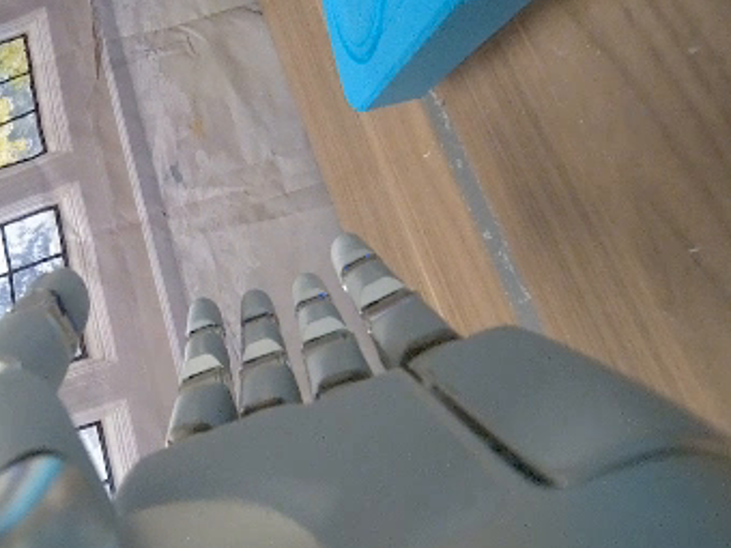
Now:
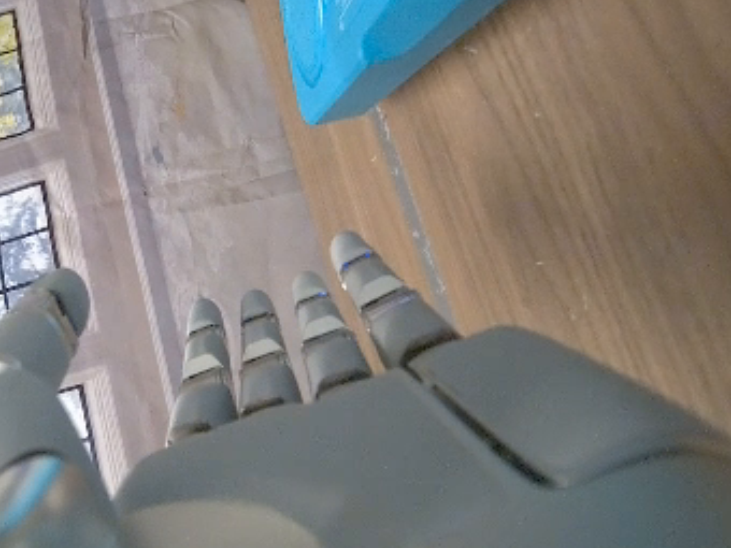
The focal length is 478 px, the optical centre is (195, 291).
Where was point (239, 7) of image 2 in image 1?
[257, 20]
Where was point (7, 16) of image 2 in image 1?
[18, 40]
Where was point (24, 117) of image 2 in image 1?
[36, 140]
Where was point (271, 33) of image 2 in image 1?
[294, 39]
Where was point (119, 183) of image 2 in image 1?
[136, 205]
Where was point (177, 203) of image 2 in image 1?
[198, 223]
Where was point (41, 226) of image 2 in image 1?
[55, 252]
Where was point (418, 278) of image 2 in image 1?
[489, 286]
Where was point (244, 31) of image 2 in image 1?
[262, 42]
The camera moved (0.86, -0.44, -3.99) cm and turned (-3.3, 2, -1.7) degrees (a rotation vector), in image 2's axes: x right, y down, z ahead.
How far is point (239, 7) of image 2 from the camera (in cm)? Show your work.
Match in image 1: (257, 20)
Lens distortion: small, but non-square pixels can throw off triangulation
Depth by eye ≈ 60.2 cm
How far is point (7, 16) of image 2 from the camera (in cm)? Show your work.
Match in image 1: (18, 40)
Lens distortion: small, but non-square pixels can throw off triangulation
Depth by eye ≈ 62.7 cm
